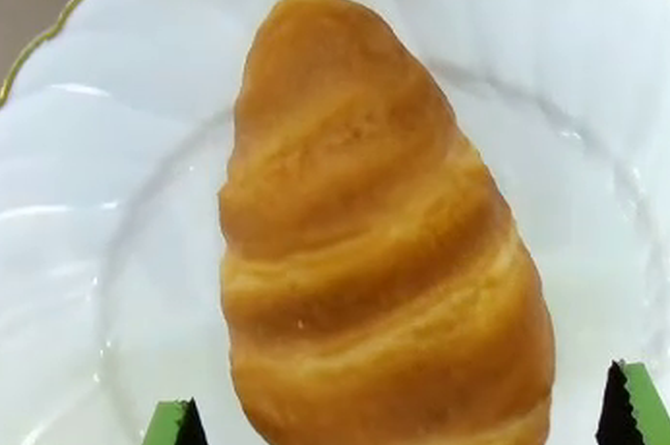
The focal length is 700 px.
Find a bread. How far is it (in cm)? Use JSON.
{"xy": [376, 273], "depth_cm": 12.4}
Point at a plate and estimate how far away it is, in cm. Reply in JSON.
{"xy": [655, 117], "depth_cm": 14.8}
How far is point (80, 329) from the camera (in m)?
0.16
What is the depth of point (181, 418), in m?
0.13
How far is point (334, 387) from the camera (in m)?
0.13
